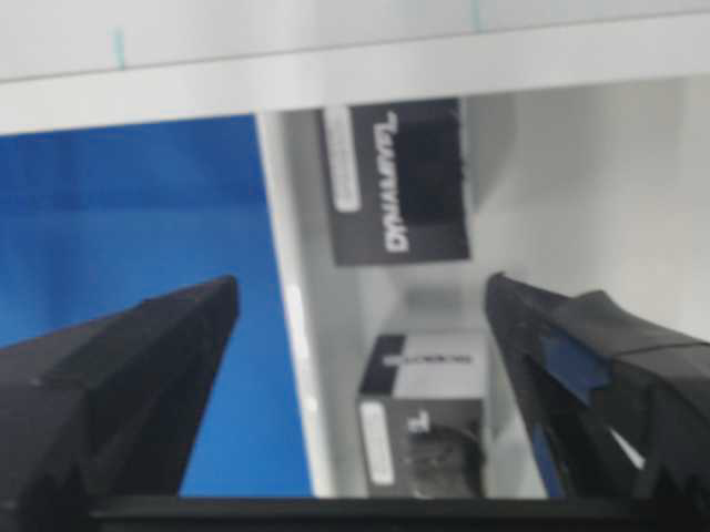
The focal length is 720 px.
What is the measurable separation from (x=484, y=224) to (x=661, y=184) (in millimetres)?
67

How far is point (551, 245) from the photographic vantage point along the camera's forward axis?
28.6 centimetres

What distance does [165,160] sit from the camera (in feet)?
0.99

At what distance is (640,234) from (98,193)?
224 mm

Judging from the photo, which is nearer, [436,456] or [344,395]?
[436,456]

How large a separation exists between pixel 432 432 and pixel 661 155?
133 millimetres

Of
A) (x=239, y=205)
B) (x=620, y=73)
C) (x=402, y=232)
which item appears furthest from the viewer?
(x=239, y=205)

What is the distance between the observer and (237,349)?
1.076 feet

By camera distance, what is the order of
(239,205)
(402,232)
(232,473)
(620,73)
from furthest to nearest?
(232,473)
(239,205)
(402,232)
(620,73)

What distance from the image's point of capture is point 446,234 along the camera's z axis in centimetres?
23.6

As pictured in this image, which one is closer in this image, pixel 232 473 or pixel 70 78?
pixel 70 78

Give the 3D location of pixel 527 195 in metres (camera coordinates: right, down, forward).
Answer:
(0.069, -0.031, 0.281)

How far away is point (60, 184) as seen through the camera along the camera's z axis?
0.31 m

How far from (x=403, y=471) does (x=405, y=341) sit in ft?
0.18

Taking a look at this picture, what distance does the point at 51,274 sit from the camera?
33.0cm

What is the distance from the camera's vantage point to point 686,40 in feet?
0.60

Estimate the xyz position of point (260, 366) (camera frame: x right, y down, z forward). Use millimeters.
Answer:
(-41, 41, 329)

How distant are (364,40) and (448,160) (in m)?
0.05

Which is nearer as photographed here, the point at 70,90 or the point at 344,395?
the point at 70,90

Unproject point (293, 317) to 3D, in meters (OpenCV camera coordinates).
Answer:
(-0.022, 0.016, 0.277)

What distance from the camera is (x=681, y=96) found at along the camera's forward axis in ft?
0.85

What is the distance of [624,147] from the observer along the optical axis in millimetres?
268

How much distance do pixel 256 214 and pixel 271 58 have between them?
0.360 ft
